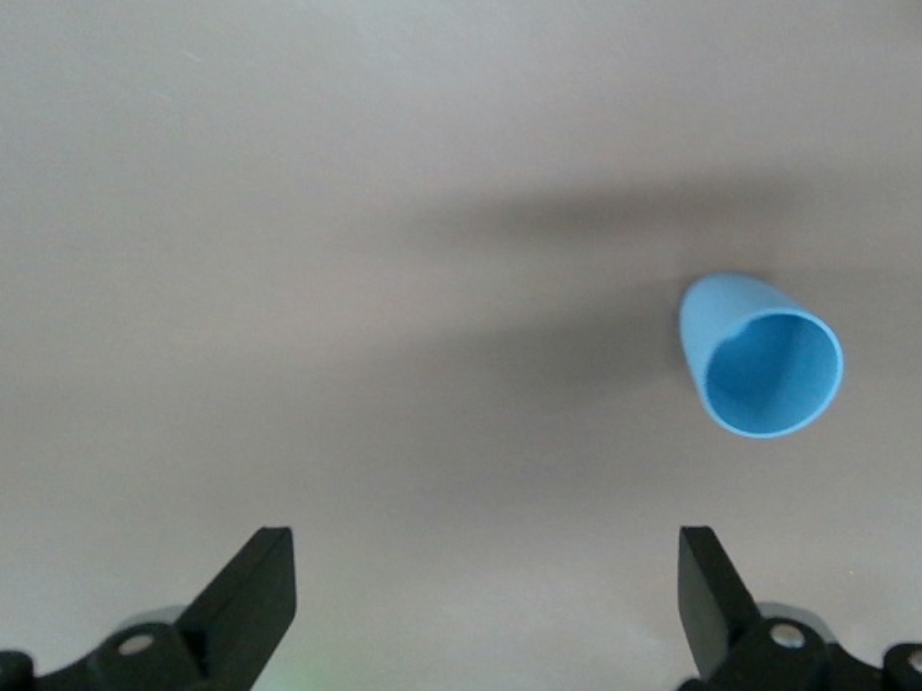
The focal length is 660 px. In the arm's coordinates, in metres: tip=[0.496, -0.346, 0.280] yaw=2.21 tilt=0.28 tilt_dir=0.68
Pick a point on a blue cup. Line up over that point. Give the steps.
Blue cup: at (762, 395)
Where the gripper would land: (508, 233)
Offset right in the picture ≈ 0.158 m
Offset up in the picture ≈ -0.093 m
Picture right, in the arm's axes = (cos(yaw), sin(yaw)) = (cos(2.21), sin(2.21)) = (-0.597, 0.803)
Picture up, in the arm's axes = (-sin(yaw), cos(yaw)) = (-0.803, -0.597)
Move = offset right * picture right + offset up * picture up = 0.158 * (-0.597, 0.803) + (-0.093) * (-0.803, -0.597) = (-0.020, 0.182) m
Goal = tip + move = (0.496, -0.346) + (-0.020, 0.182) = (0.476, -0.164) m
Length of the move = sqrt((-0.020)^2 + 0.182^2) = 0.183 m
Already lined up (within 0.02 m)? 0.183 >= 0.02, so no
